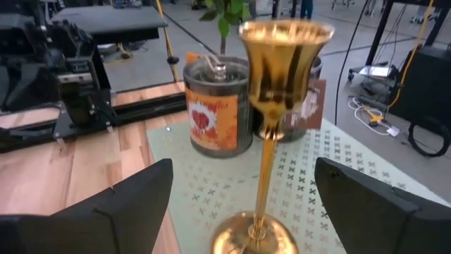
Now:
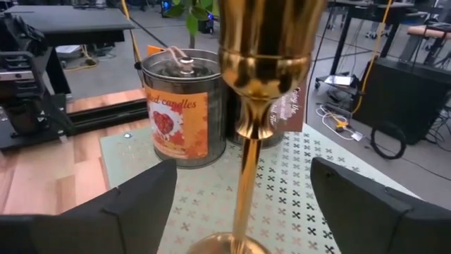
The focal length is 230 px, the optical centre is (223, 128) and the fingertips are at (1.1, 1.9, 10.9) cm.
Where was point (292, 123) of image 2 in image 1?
[312, 122]
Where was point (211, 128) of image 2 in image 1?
[240, 125]
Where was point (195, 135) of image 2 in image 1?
[226, 130]
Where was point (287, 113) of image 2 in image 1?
[307, 113]
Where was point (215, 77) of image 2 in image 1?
[245, 83]
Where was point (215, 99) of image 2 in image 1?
[244, 100]
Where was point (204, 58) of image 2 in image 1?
[235, 63]
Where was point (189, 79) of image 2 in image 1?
[222, 85]
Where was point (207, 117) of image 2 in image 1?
[237, 116]
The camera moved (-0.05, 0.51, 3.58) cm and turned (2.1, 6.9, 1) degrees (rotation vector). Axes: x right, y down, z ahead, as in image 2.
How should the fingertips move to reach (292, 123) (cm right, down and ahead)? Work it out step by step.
Same point in image 1: (312, 122)
Lens distortion: small
Without the rotation = (312, 122) rotated by (-2.1, -6.9, -1) degrees = (281, 129)
Shift in x = 281 - 292 = -11 px
Pixels from centre = 281 - 223 = 58 px
Depth = (focal length * move right - pixels from centre * move ahead) / shift = (230 * (-0.05) - 58 * 3.58) / (-11) = (-11.5 - 207.64) / (-11) = -219.14 / (-11) = 19.9 cm
Right of the camera = (x - centre x) * depth / focal length = (292 - 223) * 19.9 / 230 = 6.0 cm
Down from the camera = (y - centre y) * depth / focal length = (123 - 128) * 19.9 / 230 = -0.4 cm
Offset = (right, down, depth) - fingertips = (6.0, -0.4, 19.9) - (1.1, 1.9, 10.9) = (4.9, -2.3, 9.0) cm
Between the fingers? no
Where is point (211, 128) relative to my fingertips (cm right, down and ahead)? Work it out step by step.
Same point in image 1: (240, 125)
Lens distortion: small
Without the rotation = (240, 125) rotated by (-2.1, -6.9, -1) degrees = (212, 133)
Shift in y = 133 - 128 = 5 px, too small to triangulate
Depth by eye ≈ 20.4 cm
Right of the camera = (x - centre x) * depth / focal length = (211 - 223) * 20.4 / 230 = -1.1 cm
Down from the camera = (y - centre y) * depth / focal length = (128 - 128) * 20.4 / 230 = 0.0 cm
Offset = (right, down, depth) - fingertips = (-1.1, 0.0, 20.4) - (1.1, 1.9, 10.9) = (-2.2, -1.9, 9.5) cm
Between the fingers? no
